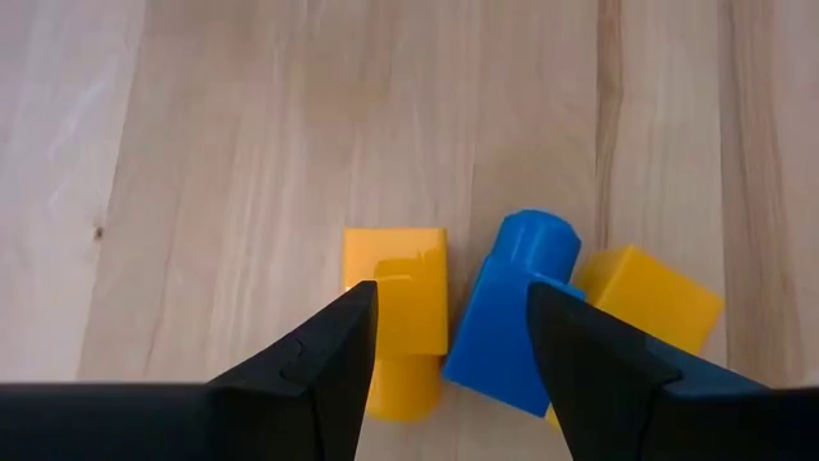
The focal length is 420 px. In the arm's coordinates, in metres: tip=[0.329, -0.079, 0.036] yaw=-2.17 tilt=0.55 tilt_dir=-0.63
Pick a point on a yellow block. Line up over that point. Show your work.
Yellow block: at (397, 301)
Where the gripper would land: (447, 307)
Error right in the picture ≈ -0.015 m
Error up in the picture ≈ 0.002 m
Picture right, in the arm's axes = (cos(yaw), sin(yaw)) = (cos(-2.17), sin(-2.17)) = (-0.564, -0.826)
Picture up, in the arm's axes = (-sin(yaw), cos(yaw)) = (0.826, -0.564)
Move = error right · picture right + error up · picture up = -0.015 · (-0.564, -0.826) + 0.002 · (0.826, -0.564) = (0.010, 0.011) m
Goal = tip + move = (0.329, -0.079) + (0.010, 0.011) = (0.339, -0.068) m
Distance to move = √(0.010² + 0.011²) = 0.015 m
Already lined up (within 0.02 m)? 0.015 < 0.02, so yes
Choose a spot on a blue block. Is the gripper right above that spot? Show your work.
Blue block: at (515, 314)
Where the gripper would land: (447, 307)
Error right in the picture ≈ 0.019 m
Error up in the picture ≈ -0.001 m
Picture right, in the arm's axes = (cos(yaw), sin(yaw)) = (cos(-2.17), sin(-2.17)) = (-0.564, -0.826)
Picture up, in the arm's axes = (-sin(yaw), cos(yaw)) = (0.826, -0.564)
Move = error right · picture right + error up · picture up = 0.019 · (-0.564, -0.826) + (-0.001) · (0.826, -0.564) = (-0.012, -0.015) m
Goal = tip + move = (0.329, -0.079) + (-0.012, -0.015) = (0.317, -0.094) m
Distance to move = √((-0.012)² + (-0.015)²) = 0.019 m
Lined up (within 0.02 m)? 0.019 < 0.02, so yes
